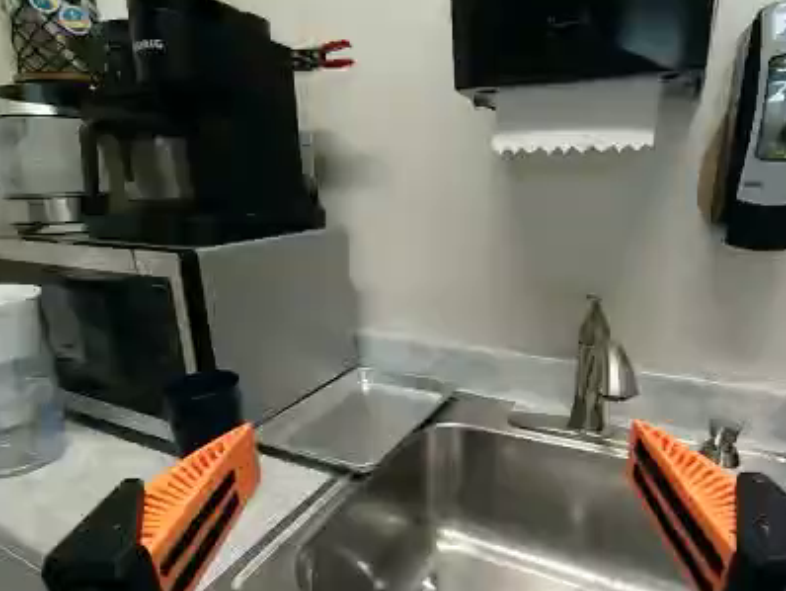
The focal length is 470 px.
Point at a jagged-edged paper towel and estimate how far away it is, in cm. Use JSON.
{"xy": [589, 115], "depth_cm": 58.2}
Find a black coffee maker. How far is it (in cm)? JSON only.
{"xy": [190, 119], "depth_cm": 72.1}
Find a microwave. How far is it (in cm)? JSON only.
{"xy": [265, 309], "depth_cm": 74.4}
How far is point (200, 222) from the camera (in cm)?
65.9
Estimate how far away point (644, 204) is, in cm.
76.0
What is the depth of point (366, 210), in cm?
96.4
